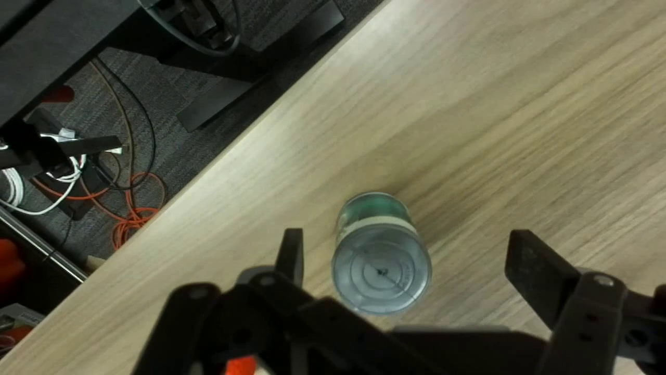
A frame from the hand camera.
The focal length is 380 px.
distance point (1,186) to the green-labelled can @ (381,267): 68 inches
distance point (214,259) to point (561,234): 8 inches
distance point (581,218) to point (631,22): 4 inches
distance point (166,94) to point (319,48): 21 inches
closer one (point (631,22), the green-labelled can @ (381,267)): the green-labelled can @ (381,267)
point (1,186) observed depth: 54 inches
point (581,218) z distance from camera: 9 inches
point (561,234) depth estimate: 9 inches
